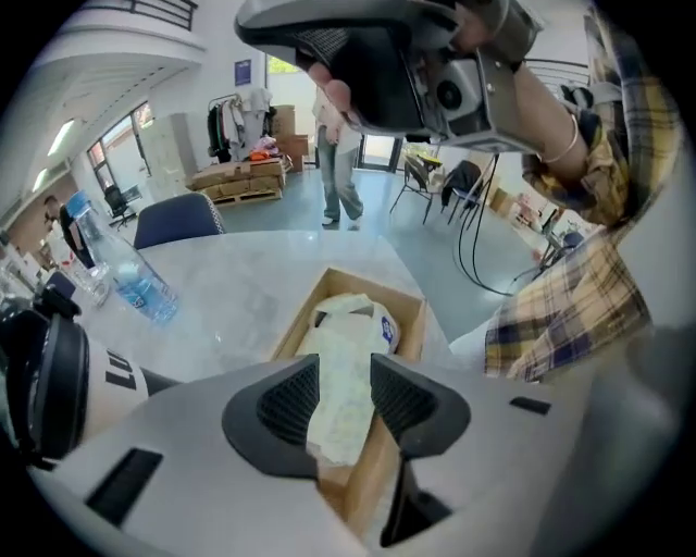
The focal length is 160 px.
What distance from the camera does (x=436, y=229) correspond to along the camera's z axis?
1.88m

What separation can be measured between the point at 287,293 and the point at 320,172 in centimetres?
326.7

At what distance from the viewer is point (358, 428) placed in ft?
0.39

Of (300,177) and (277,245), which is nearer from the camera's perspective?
(277,245)

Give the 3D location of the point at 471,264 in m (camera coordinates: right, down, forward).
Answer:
(1.361, -0.124, 1.538)

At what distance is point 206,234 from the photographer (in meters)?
0.33

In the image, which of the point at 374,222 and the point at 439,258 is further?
the point at 374,222

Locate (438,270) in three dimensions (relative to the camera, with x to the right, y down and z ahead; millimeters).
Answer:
(876, -56, 1440)

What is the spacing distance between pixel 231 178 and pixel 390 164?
305.7 cm

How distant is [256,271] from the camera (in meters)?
0.27

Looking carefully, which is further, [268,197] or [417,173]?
[268,197]

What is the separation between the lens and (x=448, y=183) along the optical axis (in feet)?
5.81

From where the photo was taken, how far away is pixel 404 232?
69.04 inches

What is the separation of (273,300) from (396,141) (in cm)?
396.6

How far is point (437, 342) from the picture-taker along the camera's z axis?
0.22 m

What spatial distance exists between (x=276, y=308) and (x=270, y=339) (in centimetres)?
4.9

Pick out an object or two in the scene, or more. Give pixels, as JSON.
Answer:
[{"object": "wooden holder", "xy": [411, 317]}, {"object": "white tissue", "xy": [344, 354]}]

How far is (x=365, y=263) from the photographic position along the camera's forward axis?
0.30 m
